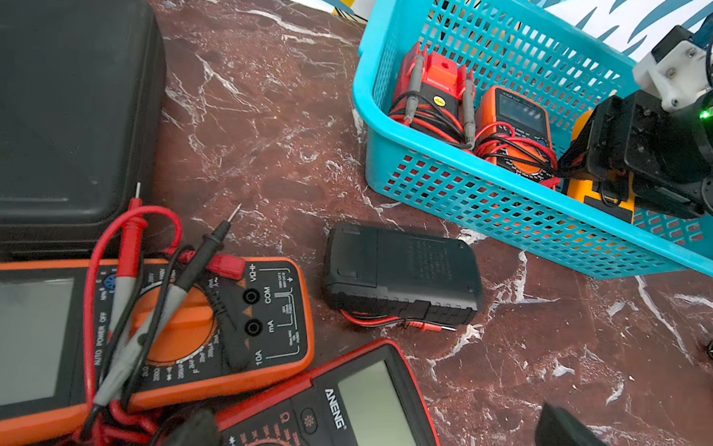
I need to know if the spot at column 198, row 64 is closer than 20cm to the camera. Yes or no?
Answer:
no
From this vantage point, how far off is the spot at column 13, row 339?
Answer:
16.7cm
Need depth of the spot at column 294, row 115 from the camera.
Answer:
33.7cm
